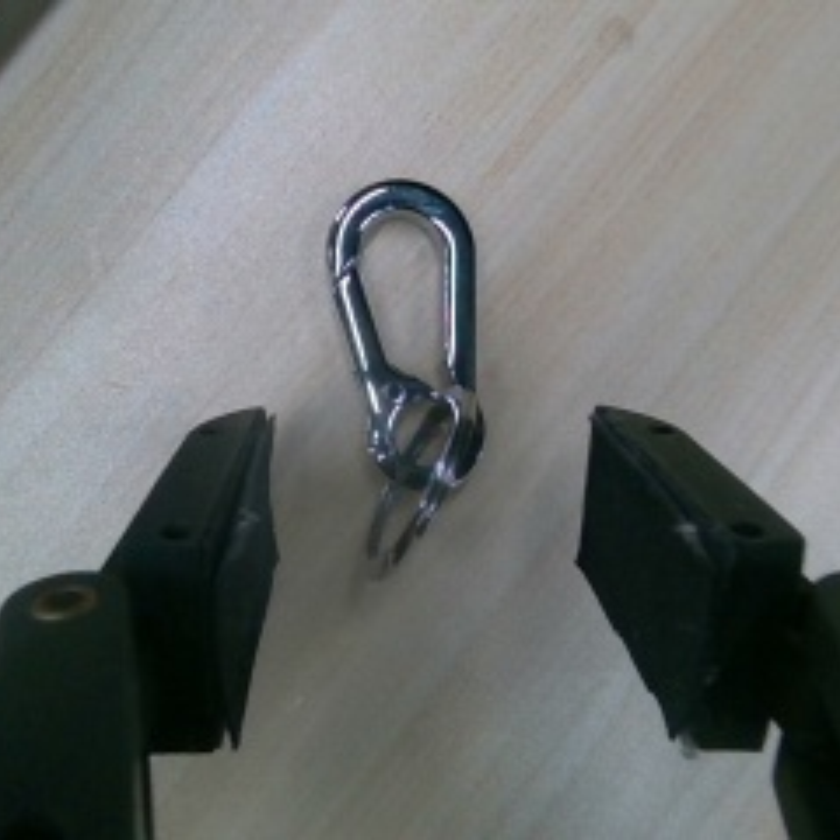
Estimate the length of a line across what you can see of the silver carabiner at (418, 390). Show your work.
Real span ~ 5.3 cm
Edges: (392, 182), (434, 512)
Span in pixels = sqrt((434 - 392)**2 + (512 - 182)**2) = 333 px
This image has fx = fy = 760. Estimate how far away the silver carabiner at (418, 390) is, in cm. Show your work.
Distance = focal length * real span / span in pixels = 760 * 5.3 / 333 = 12.1 cm
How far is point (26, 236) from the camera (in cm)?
11.8
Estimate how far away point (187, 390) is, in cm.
12.0
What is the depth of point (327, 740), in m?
0.123
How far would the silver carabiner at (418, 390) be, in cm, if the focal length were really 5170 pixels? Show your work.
Distance = focal length * real span / span in pixels = 5170 * 5.3 / 333 = 82.3 cm
